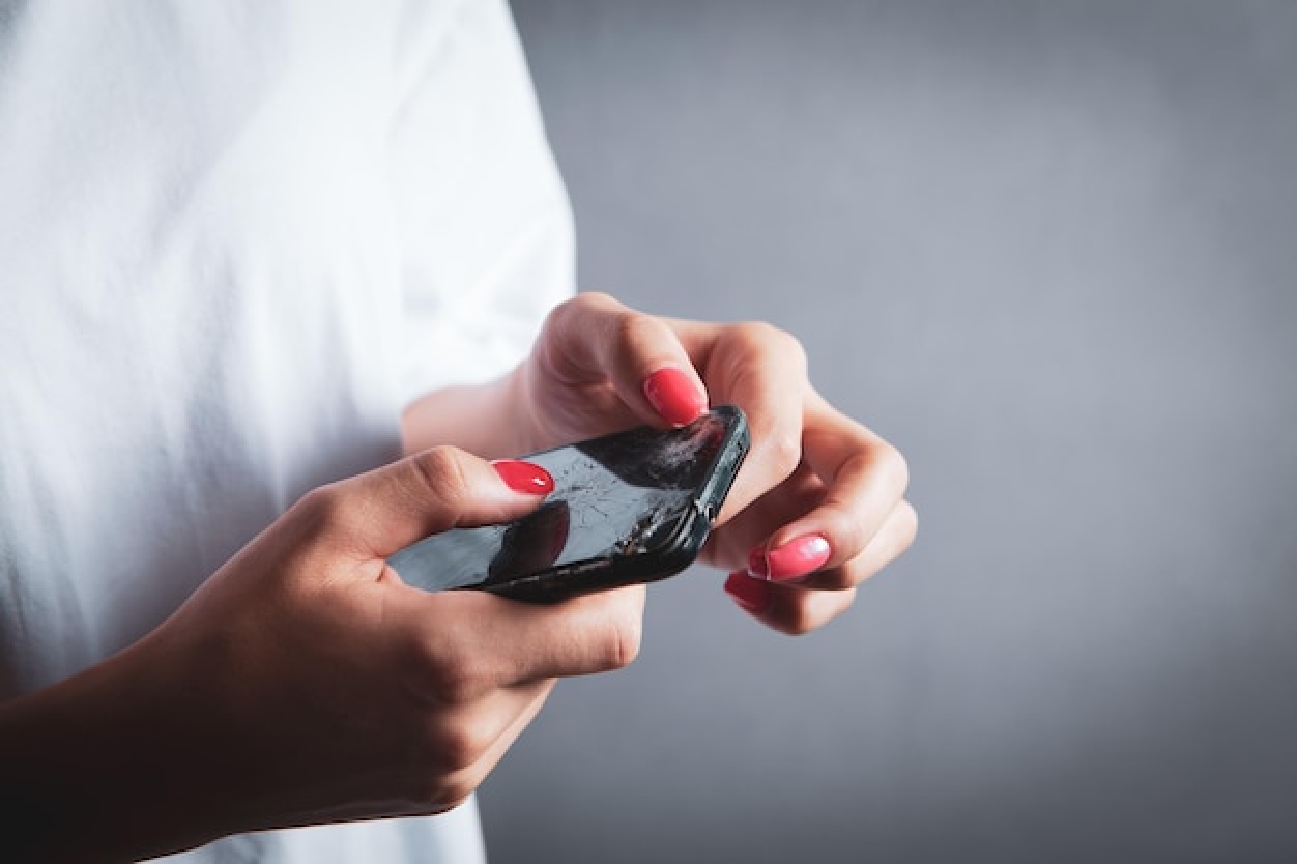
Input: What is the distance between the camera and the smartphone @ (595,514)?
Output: About 32.7 centimetres.
